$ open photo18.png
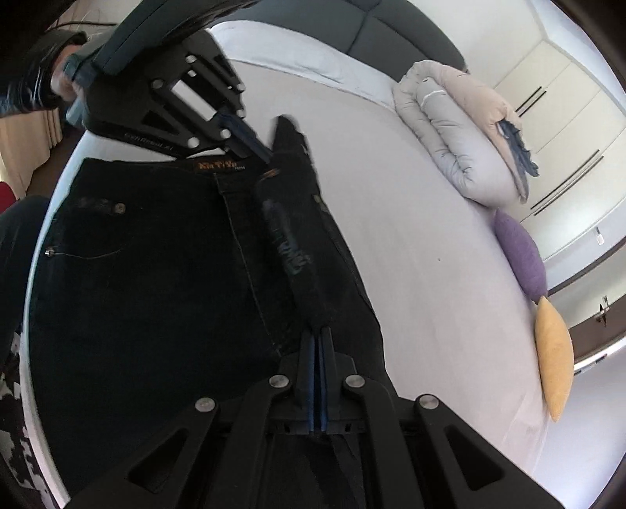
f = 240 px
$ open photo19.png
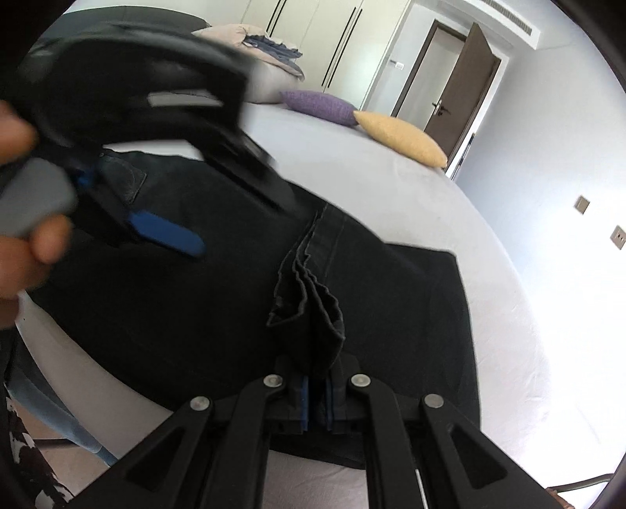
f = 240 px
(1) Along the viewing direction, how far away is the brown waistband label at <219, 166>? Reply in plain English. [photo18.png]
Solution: 24.9 centimeters from the camera.
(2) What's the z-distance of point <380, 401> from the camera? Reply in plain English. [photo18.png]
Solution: Around 6.7 centimeters.
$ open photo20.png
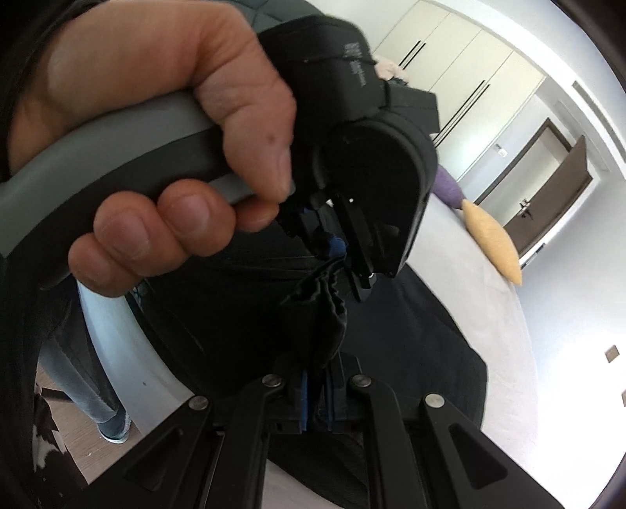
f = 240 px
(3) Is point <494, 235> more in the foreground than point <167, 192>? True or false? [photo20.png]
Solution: False
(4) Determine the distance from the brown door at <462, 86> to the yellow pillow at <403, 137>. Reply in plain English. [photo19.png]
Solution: Looks like 227.2 centimeters.
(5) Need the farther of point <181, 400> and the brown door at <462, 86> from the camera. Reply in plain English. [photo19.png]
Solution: The brown door at <462, 86> sits farther back.
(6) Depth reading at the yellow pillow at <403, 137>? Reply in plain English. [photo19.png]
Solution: I'd say 83.2 centimeters.
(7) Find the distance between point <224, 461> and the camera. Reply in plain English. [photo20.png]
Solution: Roughly 4.2 centimeters from the viewpoint.
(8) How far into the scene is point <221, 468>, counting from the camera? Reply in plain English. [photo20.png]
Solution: Roughly 4.0 centimeters from the viewpoint.
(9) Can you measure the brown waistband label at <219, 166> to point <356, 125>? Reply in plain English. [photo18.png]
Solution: I'd say 46.4 centimeters.
